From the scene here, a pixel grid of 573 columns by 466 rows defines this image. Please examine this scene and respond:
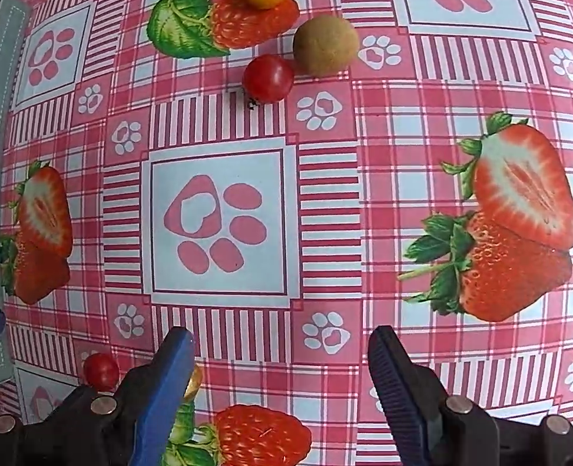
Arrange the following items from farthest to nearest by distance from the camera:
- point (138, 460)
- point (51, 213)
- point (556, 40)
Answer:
point (51, 213), point (556, 40), point (138, 460)

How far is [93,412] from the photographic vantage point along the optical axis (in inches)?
2.69

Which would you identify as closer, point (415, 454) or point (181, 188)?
point (415, 454)

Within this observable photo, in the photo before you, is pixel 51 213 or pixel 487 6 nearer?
pixel 487 6

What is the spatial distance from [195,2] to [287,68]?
0.081 metres

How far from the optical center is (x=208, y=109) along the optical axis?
162 millimetres

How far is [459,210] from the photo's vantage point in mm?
139

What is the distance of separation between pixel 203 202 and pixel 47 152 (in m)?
0.117

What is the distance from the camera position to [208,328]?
0.522 ft

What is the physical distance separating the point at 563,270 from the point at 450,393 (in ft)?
0.247

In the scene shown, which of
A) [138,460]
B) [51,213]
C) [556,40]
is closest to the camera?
[138,460]

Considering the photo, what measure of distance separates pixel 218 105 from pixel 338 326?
0.114 metres

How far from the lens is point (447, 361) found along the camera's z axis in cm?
13.8

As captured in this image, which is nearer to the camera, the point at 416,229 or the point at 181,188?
the point at 416,229

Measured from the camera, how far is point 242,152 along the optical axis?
0.521ft

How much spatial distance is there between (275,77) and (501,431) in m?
0.145

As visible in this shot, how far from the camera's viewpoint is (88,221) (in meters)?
0.175

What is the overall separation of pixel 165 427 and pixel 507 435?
8.5 cm

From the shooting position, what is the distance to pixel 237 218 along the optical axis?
0.519ft

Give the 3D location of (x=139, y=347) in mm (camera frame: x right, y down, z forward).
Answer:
(-75, 58, 167)

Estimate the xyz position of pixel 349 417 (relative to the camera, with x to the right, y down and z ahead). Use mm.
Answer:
(28, 82, 145)

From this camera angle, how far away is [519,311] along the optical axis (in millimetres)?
131

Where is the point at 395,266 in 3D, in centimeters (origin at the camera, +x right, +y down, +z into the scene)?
(4.5, 1.4, 14.4)
